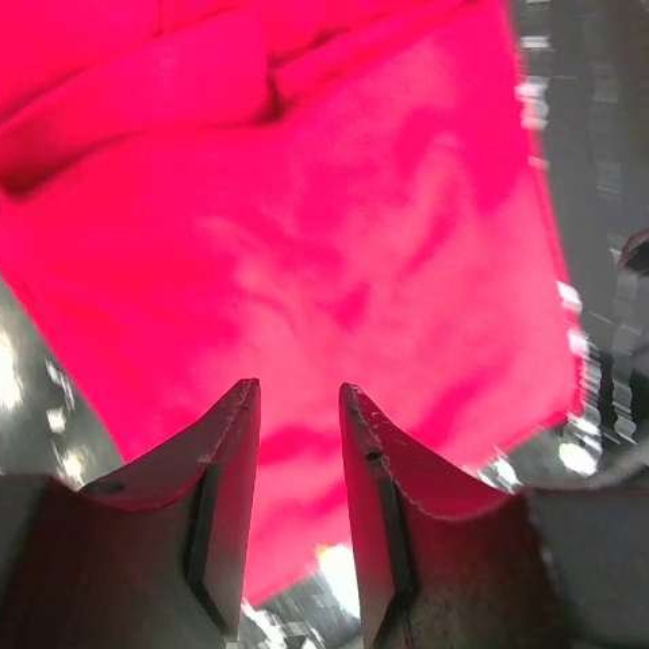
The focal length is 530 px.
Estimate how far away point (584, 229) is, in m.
0.278
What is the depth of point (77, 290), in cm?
17.6
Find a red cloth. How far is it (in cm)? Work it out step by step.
Pixel: (287, 195)
Opposite edges: (36, 320), (509, 30)
Size in pixels = √((509 - 36)² + (320 - 30)²) = 555 px
True size ≈ 21.7 cm
Depth = focal length · true size / size in pixels = 530 · 21.7 / 555 = 20.7 cm
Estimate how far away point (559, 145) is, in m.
0.255
